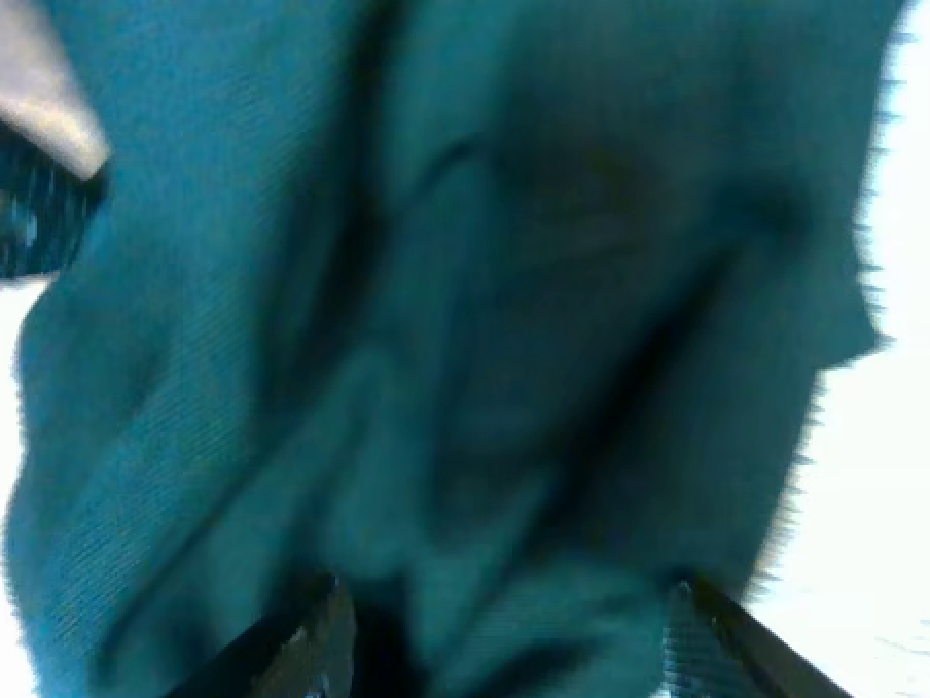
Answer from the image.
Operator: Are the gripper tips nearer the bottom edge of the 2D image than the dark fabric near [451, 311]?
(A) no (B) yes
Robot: B
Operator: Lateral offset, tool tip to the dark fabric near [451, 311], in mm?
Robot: 14 mm to the left.
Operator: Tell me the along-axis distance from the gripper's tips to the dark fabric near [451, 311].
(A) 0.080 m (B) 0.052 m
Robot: A
